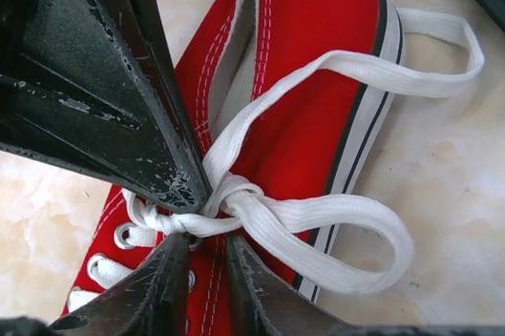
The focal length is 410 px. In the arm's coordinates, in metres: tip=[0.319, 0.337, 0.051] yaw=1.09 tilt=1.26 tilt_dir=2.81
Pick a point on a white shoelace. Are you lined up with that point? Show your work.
White shoelace: pixel (273, 220)
Where the gripper would land, going straight down: (204, 242)
Gap right in the image: about 0.030 m
Gap up in the image: about 0.000 m
Image right, in the arm's axes = (cos(yaw), sin(yaw)) = (cos(1.09), sin(1.09)) = (0.462, 0.887)
Image up, in the arm's axes = (-sin(yaw), cos(yaw)) = (-0.887, 0.462)
Move = gap right * image right + gap up * image up = 0.030 * (0.462, 0.887) + 0.000 * (-0.887, 0.462) = (0.014, 0.027) m
New position = tip + move = (0.319, 0.337) + (0.014, 0.027) = (0.333, 0.364) m
Length of the move = sqrt(0.014^2 + 0.027^2) = 0.030 m
Lined up (within 0.02 m)? 0.030 >= 0.02, so no
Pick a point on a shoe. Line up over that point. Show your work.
Shoe: pixel (301, 31)
Where the gripper would land, going straight down: (204, 242)
Gap right in the image: about 0.044 m
Gap up in the image: about 0.062 m
Image right, in the arm's axes = (cos(yaw), sin(yaw)) = (cos(1.09), sin(1.09)) = (0.462, 0.887)
Image up, in the arm's axes = (-sin(yaw), cos(yaw)) = (-0.887, 0.462)
Move = gap right * image right + gap up * image up = 0.044 * (0.462, 0.887) + 0.062 * (-0.887, 0.462) = (-0.035, 0.068) m
New position = tip + move = (0.319, 0.337) + (-0.035, 0.068) = (0.284, 0.405) m
Length of the move = sqrt((-0.035)^2 + 0.068^2) = 0.076 m
Lined up before moving (within 0.02 m)? 0.076 >= 0.02, so no
